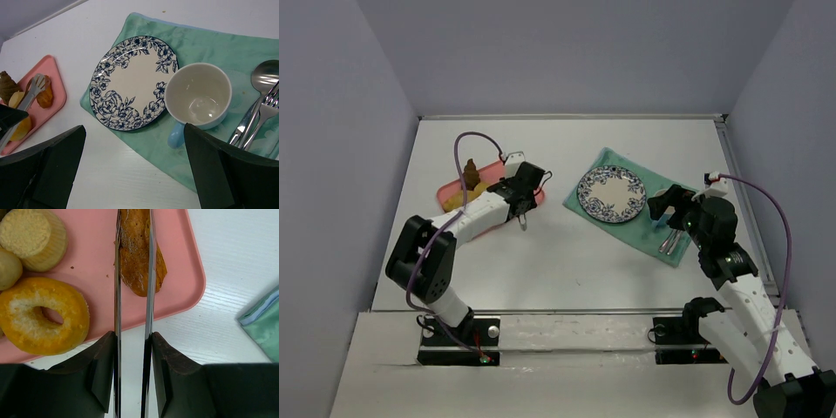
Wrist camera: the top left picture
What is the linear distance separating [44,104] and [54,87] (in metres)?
0.063

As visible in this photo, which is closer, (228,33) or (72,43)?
(228,33)

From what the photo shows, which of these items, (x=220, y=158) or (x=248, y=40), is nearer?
(x=220, y=158)

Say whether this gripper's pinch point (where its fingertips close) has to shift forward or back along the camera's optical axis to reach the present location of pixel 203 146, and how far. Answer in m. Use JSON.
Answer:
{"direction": "back", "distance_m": 0.048}

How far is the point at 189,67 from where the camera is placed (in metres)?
0.227

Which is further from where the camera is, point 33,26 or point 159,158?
point 33,26

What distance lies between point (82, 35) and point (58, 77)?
0.477ft

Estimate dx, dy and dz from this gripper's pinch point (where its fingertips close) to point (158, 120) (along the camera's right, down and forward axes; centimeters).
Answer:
(3.9, 1.0, 18.1)

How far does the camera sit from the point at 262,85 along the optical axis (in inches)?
10.38

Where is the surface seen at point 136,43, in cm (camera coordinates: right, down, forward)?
(-0.8, -14.1, 39.1)

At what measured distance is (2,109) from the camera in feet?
1.196

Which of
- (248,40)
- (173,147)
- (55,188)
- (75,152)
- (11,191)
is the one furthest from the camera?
(248,40)

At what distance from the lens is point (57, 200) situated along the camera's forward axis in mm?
102

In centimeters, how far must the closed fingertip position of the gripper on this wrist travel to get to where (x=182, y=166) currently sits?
18.1

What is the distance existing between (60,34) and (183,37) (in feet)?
1.445

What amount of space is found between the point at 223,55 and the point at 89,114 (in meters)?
0.316

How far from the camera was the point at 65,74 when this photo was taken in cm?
50.4

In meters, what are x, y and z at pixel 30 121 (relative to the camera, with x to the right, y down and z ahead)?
(-0.321, 0.047, 0.498)

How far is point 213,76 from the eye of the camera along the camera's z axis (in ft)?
0.750

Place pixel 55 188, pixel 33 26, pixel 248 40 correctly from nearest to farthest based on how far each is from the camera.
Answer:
pixel 55 188 → pixel 248 40 → pixel 33 26

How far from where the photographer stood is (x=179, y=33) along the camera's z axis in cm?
35.8

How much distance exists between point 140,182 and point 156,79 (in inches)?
7.95

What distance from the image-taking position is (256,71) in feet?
0.880

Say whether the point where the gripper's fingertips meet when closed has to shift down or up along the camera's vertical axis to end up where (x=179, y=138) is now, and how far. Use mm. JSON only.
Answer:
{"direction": "down", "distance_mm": 23}

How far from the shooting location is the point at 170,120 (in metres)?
0.320

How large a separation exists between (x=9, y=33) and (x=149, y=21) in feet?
2.399

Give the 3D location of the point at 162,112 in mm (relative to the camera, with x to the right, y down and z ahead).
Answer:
(42, 13, 331)
